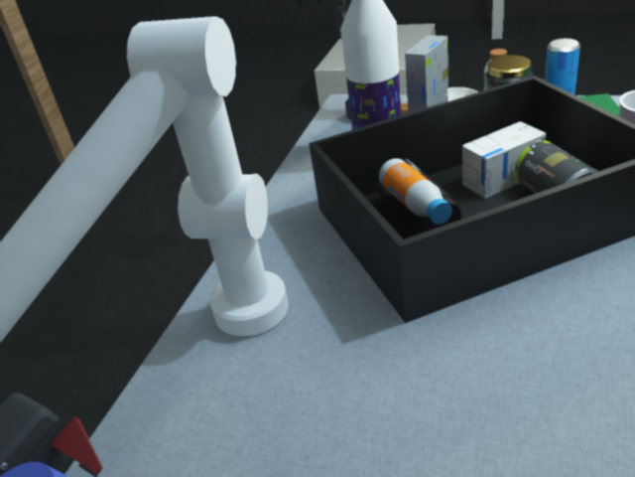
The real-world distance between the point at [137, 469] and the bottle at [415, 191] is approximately 18.3 inches.
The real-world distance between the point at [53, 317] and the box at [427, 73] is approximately 60.8 inches.
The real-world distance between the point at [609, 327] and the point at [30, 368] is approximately 66.4 inches.
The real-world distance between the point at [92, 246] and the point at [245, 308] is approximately 69.1 inches.
